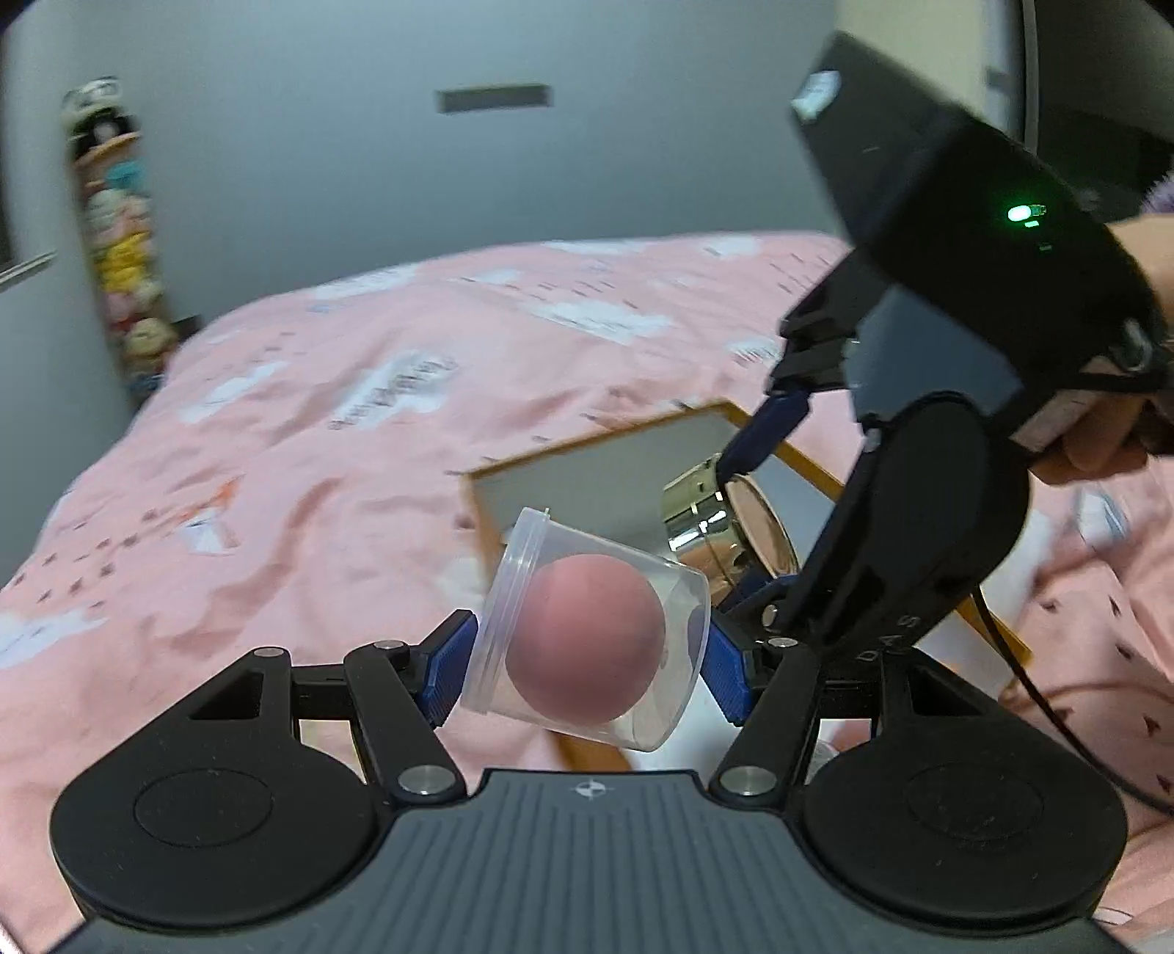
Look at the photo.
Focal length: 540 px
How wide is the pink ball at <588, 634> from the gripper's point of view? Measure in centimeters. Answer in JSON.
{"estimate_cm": 3.6}
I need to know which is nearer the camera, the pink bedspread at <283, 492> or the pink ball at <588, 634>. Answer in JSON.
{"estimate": "pink ball"}
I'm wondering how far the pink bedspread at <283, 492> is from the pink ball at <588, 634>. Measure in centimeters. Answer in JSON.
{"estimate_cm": 45.1}
